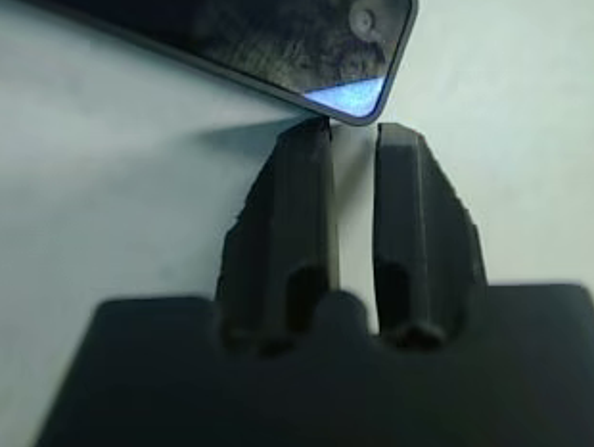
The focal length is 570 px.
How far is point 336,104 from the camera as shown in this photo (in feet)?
0.379

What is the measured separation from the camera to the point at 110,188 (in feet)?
0.385

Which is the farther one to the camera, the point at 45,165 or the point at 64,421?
the point at 45,165

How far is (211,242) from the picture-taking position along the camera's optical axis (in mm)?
123

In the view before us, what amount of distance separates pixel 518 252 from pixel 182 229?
0.081 m

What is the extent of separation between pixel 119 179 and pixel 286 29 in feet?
0.146

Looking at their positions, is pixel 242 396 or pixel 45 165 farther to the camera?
pixel 45 165

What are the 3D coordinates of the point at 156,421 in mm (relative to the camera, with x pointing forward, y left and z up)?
(55, 12, -18)

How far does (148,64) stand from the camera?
114 mm

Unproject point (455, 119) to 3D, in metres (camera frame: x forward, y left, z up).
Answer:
(0.129, -0.037, 0.024)

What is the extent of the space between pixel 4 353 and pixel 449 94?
0.107 m

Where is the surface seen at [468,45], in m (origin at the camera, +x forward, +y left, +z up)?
(0.126, -0.040, 0.041)

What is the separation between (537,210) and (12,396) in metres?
0.123

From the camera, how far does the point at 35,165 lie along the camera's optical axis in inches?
4.48

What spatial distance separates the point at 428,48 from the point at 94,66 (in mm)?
70

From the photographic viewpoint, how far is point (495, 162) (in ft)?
0.438

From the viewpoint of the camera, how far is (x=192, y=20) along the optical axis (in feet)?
0.345

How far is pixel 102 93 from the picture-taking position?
0.371 ft

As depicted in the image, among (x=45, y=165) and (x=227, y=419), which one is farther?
(x=45, y=165)

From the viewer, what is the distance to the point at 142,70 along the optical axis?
0.373 feet
